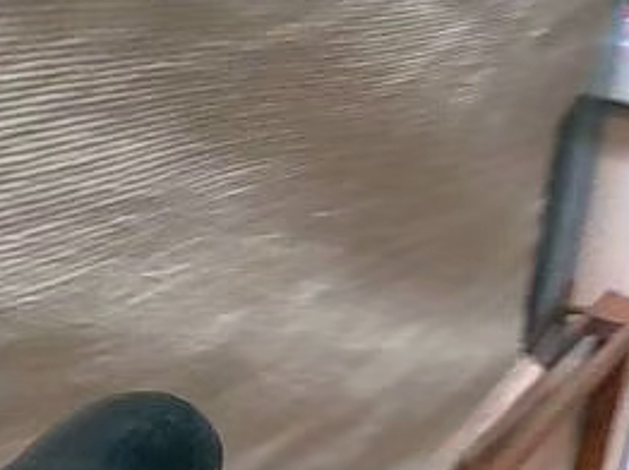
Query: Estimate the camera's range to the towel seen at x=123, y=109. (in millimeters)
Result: 215 mm
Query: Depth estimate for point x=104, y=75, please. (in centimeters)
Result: 20.9 cm
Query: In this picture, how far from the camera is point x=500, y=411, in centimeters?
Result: 44.5 cm
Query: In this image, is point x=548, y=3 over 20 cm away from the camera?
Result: yes
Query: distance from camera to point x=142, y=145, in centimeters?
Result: 22.1 cm
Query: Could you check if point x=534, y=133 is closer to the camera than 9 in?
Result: no
